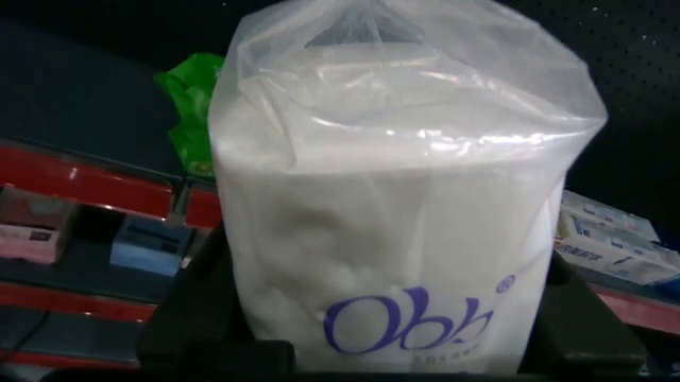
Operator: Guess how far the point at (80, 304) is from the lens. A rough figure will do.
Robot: about 23 inches
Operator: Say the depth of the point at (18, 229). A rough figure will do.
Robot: about 22 inches
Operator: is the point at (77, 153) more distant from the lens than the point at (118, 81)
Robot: no
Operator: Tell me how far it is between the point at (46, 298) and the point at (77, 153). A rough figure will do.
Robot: about 17 inches
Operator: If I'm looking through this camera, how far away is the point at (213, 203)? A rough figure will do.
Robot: about 12 inches
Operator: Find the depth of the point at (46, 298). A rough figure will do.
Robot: about 22 inches
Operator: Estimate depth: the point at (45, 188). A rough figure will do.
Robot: about 11 inches
